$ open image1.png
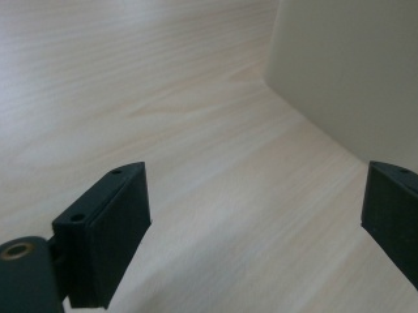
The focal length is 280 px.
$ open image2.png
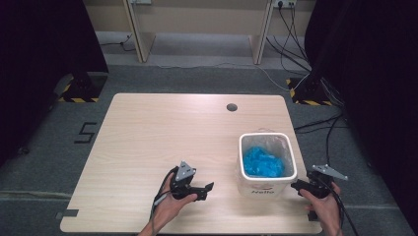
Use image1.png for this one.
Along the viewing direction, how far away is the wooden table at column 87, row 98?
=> 19.9 centimeters
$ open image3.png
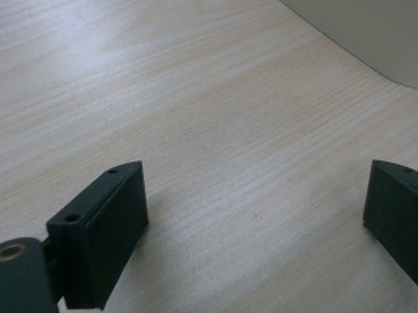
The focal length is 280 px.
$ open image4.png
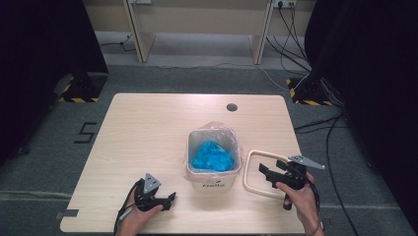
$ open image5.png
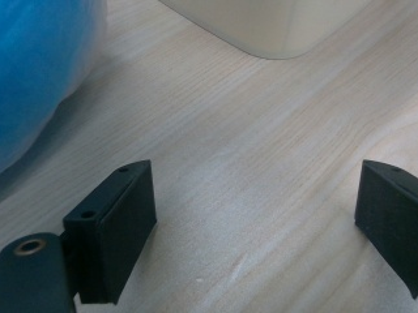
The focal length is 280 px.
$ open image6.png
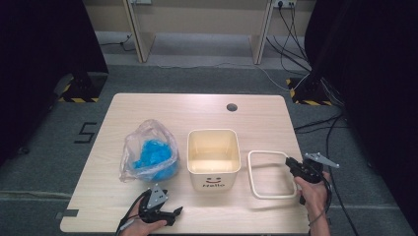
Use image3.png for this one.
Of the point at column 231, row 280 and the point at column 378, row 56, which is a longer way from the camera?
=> the point at column 378, row 56
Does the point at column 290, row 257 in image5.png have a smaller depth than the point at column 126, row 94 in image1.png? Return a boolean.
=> true
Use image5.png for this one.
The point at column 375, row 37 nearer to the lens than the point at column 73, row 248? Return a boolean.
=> false
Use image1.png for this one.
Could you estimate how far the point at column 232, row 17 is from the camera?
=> 30.3 centimeters
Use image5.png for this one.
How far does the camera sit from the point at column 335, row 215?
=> 10.1 centimeters
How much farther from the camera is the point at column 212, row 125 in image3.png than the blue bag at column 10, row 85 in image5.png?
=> 4.4 centimeters
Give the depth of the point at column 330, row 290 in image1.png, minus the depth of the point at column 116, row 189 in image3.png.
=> 6.2 centimeters
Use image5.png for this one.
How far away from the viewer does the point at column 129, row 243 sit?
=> 7.5 centimeters
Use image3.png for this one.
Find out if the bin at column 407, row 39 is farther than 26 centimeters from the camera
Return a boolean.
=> false
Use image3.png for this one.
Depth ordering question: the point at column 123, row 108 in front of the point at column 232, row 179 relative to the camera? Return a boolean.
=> false
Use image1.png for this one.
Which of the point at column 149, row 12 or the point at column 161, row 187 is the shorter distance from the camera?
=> the point at column 161, row 187
